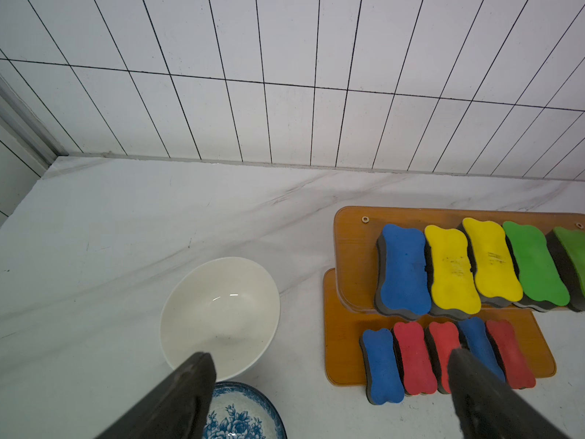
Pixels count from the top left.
larger camera distance the blue-patterned dish or the white bowl:
The white bowl.
required jaw opening for the blue end eraser at 385,387:
34 mm.
the blue end eraser at 385,387 depth from viewpoint:
256 mm.
